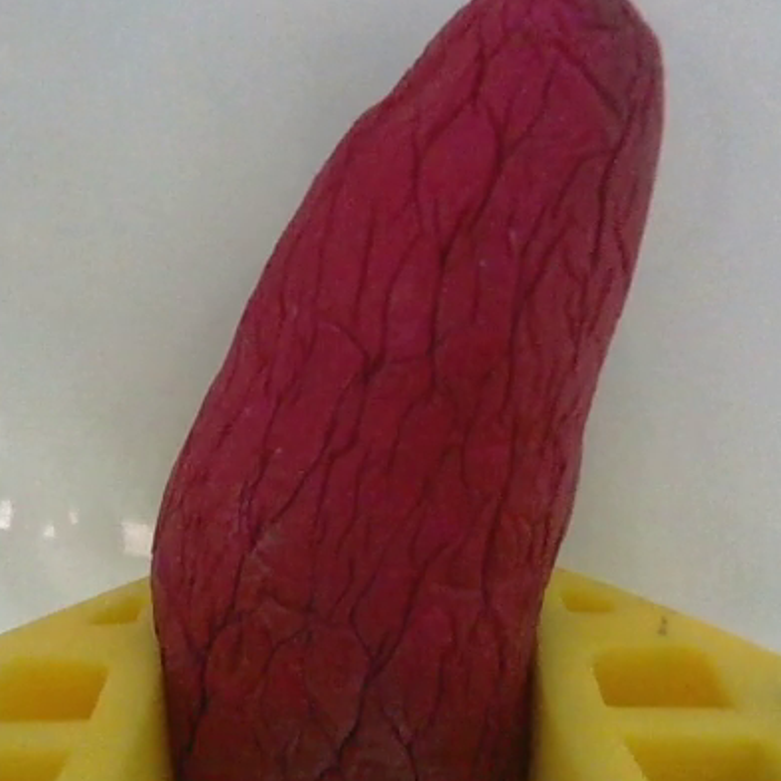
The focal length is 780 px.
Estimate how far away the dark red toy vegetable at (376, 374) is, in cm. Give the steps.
True span ≈ 3.0 cm
Opposite edges: (232, 344), (585, 419)
Span in pixels = √((585 − 232)² + (419 − 344)²) = 361 px
Distance from the camera = focal length × true span ÷ span in pixels = 780 × 3.0 ÷ 361 = 6.5 cm
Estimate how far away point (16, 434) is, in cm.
9.9
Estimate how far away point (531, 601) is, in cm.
6.4
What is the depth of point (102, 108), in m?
0.086
